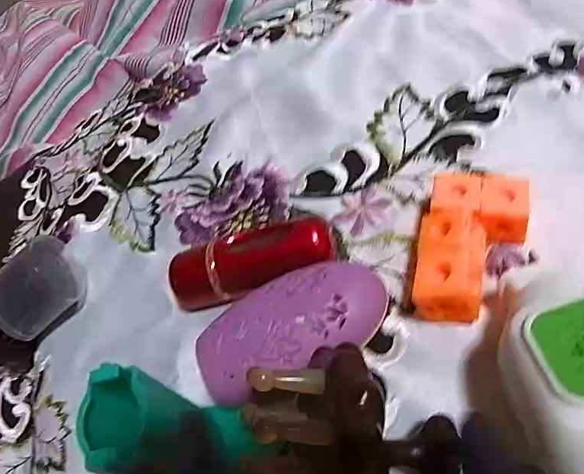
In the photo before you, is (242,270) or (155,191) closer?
(242,270)

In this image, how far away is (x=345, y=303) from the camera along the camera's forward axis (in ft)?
0.520

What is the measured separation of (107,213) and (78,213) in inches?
1.25

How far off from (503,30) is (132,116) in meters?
0.272

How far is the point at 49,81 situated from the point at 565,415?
639 mm

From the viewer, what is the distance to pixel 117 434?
0.132 metres

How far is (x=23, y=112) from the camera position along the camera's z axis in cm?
53.2

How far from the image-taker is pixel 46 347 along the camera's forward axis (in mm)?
237

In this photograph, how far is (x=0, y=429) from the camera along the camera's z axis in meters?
0.217

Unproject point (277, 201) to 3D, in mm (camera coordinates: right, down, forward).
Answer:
(-7, -18, 234)

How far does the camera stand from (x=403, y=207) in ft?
0.673

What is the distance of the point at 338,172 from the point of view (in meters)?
0.234

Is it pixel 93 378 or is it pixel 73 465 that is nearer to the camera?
pixel 93 378

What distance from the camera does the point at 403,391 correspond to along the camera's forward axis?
15.6cm

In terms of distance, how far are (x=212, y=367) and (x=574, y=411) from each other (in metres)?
0.120

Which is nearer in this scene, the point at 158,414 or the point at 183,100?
the point at 158,414

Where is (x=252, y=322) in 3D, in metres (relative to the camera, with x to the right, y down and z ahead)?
(-0.014, 0.030, 0.164)
